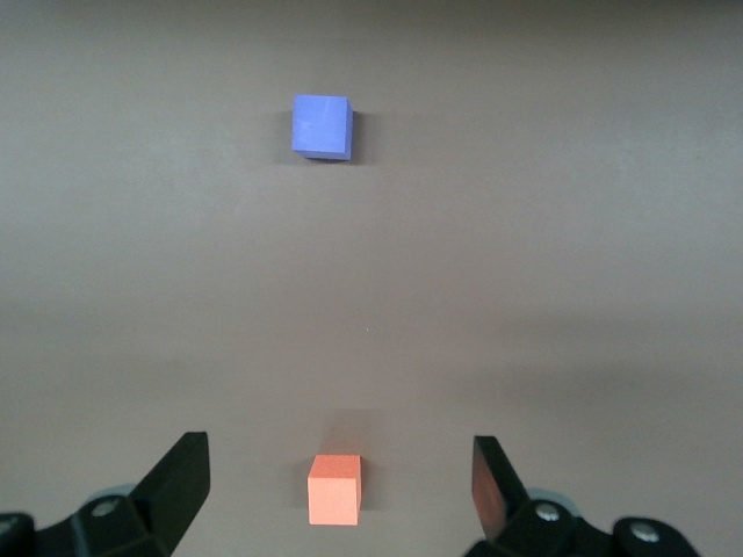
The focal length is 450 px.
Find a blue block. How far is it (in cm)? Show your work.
Position in the image: (323, 118)
Edges: (321, 157), (323, 96)
Size in the image = sqrt((323 - 321)^2 + (157 - 96)^2) = 61 px
True size: about 6.6 cm
Depth = focal length * true size / size in the image = 450 * 6.6 / 61 = 48.7 cm
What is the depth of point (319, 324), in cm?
58.6
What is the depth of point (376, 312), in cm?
58.0
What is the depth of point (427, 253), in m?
0.57
